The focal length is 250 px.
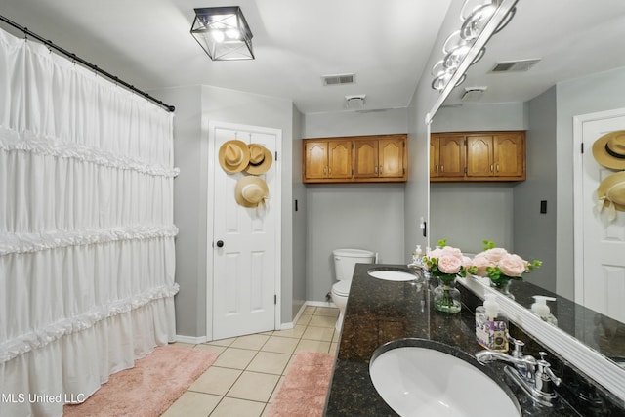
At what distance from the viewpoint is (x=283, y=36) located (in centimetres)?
176

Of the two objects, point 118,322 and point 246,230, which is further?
point 246,230

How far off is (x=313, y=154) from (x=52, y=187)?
232 cm

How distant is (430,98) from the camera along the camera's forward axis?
1940 millimetres

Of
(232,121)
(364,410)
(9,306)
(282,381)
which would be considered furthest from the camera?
(232,121)

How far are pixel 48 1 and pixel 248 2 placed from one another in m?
1.17

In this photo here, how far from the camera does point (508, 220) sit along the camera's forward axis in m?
1.06

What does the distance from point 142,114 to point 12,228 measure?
3.98ft

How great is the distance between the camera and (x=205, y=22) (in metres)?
1.53

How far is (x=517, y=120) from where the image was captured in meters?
0.96

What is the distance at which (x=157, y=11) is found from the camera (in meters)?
1.56

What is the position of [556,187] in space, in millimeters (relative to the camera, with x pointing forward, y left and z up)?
(779, -750, 66)

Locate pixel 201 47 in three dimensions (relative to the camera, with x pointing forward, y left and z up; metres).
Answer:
(1.80, 0.79, 1.14)

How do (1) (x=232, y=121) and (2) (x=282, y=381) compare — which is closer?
(2) (x=282, y=381)

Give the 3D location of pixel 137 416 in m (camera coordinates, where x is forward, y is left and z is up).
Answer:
(1.53, 1.06, -1.25)

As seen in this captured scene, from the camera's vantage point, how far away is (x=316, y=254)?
3.33m

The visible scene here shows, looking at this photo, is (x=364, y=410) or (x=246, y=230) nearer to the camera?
(x=364, y=410)

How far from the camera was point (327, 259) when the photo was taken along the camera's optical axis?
3303 mm

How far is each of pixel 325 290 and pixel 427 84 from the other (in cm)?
254

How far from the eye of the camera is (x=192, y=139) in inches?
96.3

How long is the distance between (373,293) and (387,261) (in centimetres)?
185

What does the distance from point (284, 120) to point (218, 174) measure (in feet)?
2.98

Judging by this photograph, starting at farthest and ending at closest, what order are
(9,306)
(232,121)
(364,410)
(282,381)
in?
1. (232,121)
2. (282,381)
3. (9,306)
4. (364,410)
